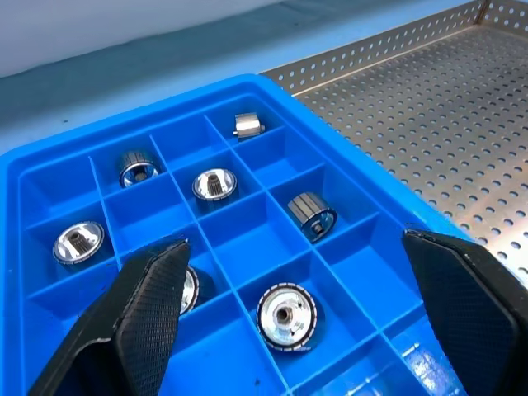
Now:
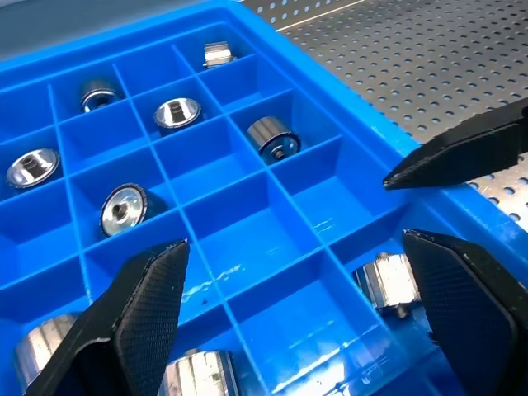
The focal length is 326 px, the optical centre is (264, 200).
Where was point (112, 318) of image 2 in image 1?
on the gripper
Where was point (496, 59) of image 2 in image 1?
[504, 126]
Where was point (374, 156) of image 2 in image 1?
hidden
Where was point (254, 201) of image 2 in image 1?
[298, 277]
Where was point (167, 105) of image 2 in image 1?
[204, 176]
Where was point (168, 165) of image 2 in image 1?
[213, 238]
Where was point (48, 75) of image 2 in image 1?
[91, 148]
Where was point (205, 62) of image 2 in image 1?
[235, 130]
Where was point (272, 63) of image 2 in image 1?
[305, 138]
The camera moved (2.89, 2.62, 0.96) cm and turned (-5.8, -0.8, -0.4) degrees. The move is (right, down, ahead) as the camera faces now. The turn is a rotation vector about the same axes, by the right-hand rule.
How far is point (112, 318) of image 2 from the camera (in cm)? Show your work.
Same point in image 1: it moves with the camera, so can't triangulate
Depth by eye ~ 6.3 cm
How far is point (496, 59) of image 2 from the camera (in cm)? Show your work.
Same point in image 1: (504, 126)
Lens distortion: small
Without the rotation = (504, 126) rotated by (5.8, 0.8, 0.4) degrees = (519, 91)
Parallax in y = 91 - 59 = 32 px
Pixels from centre = 91 - 200 = -109 px
Depth = (focal length * move down - pixels from centre * move ahead) / parallax = (326 * 2.62 - (-109) * 0.96) / 32 = (854.12 - (-104.64)) / 32 = 958.76 / 32 = 30.0 cm
